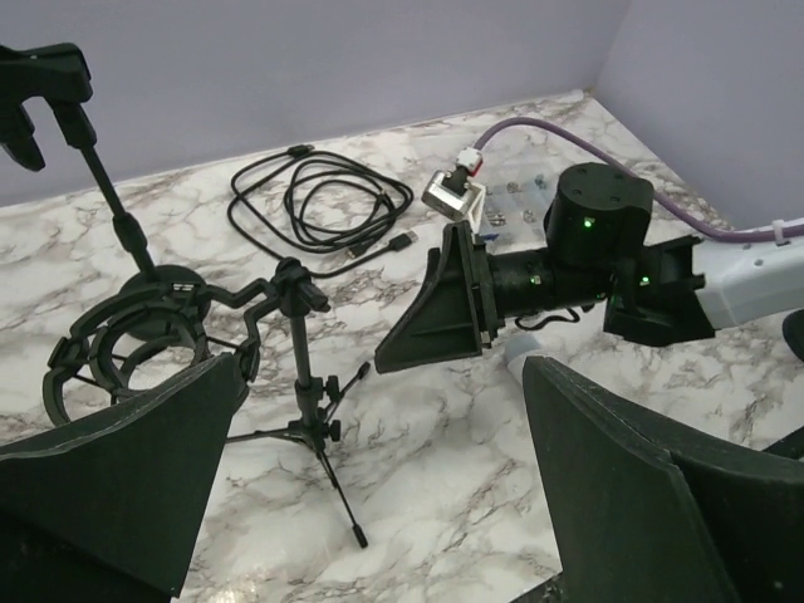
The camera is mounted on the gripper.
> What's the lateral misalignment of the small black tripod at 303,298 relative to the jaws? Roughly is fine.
Left by 5 centimeters
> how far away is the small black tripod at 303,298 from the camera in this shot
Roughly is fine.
28 centimeters
